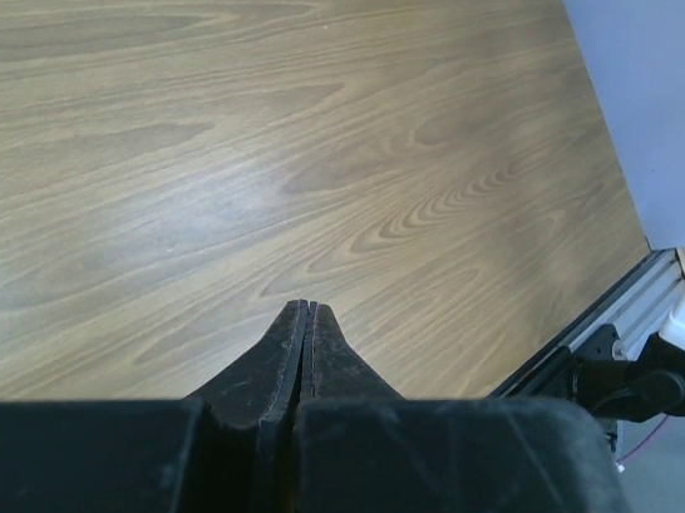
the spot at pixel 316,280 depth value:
39.1 centimeters
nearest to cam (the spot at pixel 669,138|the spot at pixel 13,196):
the spot at pixel 13,196
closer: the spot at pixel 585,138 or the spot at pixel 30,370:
the spot at pixel 30,370
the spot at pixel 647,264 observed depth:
69.9 centimeters
